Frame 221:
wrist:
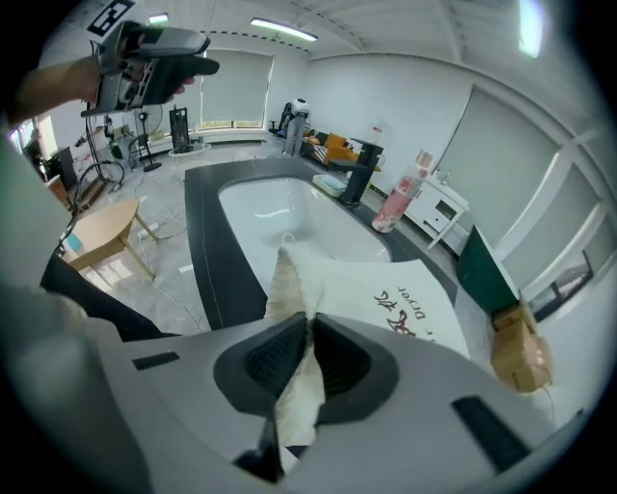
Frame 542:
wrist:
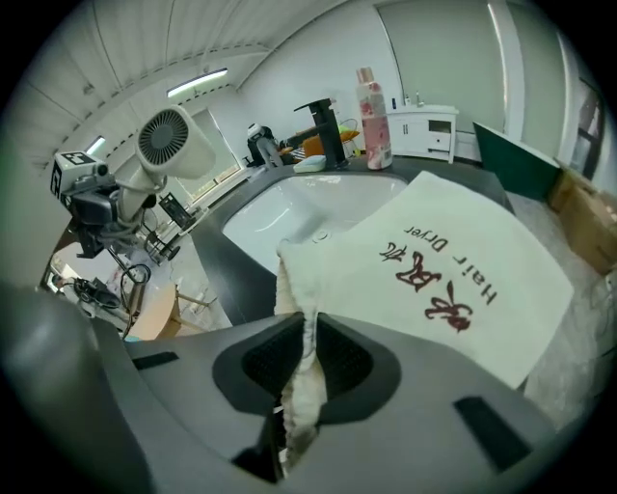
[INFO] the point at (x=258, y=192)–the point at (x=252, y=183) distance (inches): 6
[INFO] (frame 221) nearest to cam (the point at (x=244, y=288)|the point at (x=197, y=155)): point at (x=244, y=288)
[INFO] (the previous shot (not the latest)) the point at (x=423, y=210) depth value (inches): 68
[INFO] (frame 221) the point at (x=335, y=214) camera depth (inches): 17
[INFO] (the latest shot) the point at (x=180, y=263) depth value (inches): 88
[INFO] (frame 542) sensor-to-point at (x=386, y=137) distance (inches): 10
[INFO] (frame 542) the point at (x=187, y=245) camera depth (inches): 105
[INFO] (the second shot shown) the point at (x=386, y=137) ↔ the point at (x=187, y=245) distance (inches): 148
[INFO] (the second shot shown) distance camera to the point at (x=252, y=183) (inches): 23
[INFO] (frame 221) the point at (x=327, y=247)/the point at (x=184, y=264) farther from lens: point at (x=184, y=264)
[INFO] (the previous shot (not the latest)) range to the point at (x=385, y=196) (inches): 101
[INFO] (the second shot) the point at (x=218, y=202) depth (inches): 149
